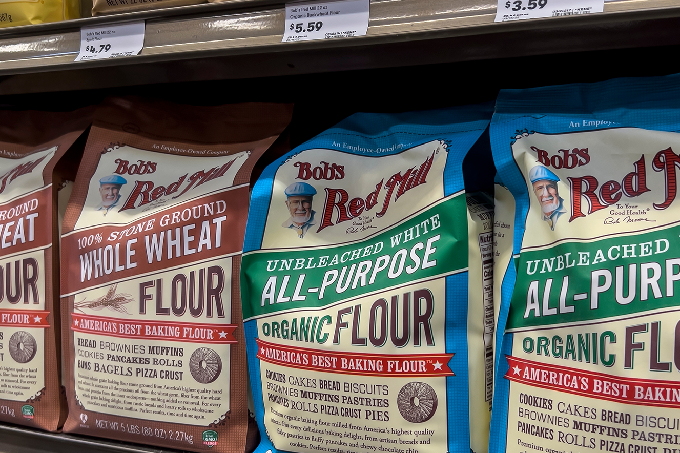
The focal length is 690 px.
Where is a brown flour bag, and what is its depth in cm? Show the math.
Position in the image: (162, 273)
Endpoints: (150, 441), (173, 104)
Span in pixels = √((173 - 150)² + (441 - 104)²) = 338 px
Actual span ≈ 27.9 cm
Depth = focal length · actual span / span in pixels = 690 · 27.9 / 338 = 57.0 cm
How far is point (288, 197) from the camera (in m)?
0.530
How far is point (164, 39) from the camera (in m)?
0.509
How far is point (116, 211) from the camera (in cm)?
59.4
